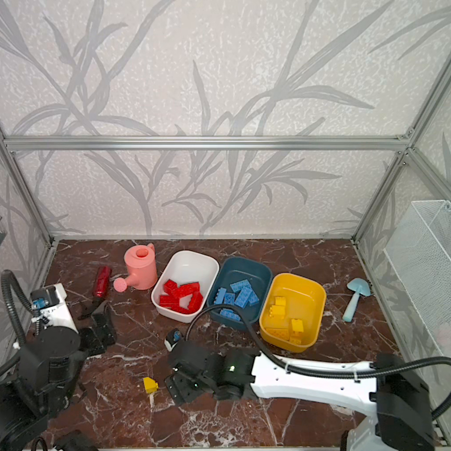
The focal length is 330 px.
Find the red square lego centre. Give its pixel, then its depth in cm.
(170, 287), 104.0 cm
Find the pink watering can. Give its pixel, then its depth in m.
(140, 259), 1.012 m
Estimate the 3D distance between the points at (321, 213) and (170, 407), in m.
0.855
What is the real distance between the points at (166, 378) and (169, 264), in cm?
44.8
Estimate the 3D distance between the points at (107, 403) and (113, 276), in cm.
42.3
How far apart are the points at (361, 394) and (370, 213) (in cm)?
89.8
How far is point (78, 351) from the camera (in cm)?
42.8
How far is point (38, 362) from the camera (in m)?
0.400
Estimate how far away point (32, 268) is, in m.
1.185
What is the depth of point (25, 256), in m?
1.130
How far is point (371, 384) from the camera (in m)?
0.446
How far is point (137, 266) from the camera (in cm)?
100.4
